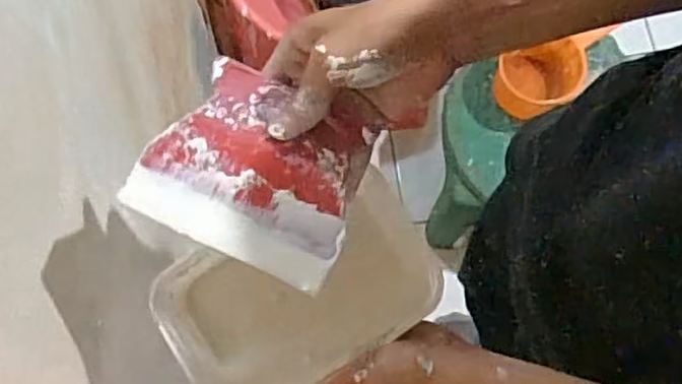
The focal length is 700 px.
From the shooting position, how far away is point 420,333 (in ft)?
1.50

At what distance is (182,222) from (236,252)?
0.04 metres

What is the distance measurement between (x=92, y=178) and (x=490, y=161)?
73.1 cm

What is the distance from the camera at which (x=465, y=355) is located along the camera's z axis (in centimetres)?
44.5

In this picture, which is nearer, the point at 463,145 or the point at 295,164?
the point at 295,164

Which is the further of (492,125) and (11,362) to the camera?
(492,125)

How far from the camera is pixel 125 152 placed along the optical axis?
66.1cm

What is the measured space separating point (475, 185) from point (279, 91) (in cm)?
78.1

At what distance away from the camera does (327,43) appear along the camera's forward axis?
37.9cm

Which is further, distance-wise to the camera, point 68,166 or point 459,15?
point 68,166

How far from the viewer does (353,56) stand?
0.37 meters

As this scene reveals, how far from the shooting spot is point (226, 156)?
406 mm

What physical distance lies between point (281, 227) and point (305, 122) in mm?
62

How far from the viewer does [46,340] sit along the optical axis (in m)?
0.46

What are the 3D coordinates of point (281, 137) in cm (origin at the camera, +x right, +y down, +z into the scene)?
(-3.4, -3.1, 40.7)

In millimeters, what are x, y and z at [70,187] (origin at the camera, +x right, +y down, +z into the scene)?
(-206, -3, 535)

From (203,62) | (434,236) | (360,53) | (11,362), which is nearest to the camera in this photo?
(360,53)

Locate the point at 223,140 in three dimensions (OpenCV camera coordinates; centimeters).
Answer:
(-6.8, -3.0, 40.9)

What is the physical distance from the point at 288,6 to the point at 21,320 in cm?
99.1

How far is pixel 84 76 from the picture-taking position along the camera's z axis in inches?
23.41

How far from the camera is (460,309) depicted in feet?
4.34

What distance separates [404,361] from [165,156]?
19.0 centimetres

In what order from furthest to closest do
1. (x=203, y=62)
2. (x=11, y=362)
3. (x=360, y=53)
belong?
(x=203, y=62) > (x=11, y=362) > (x=360, y=53)
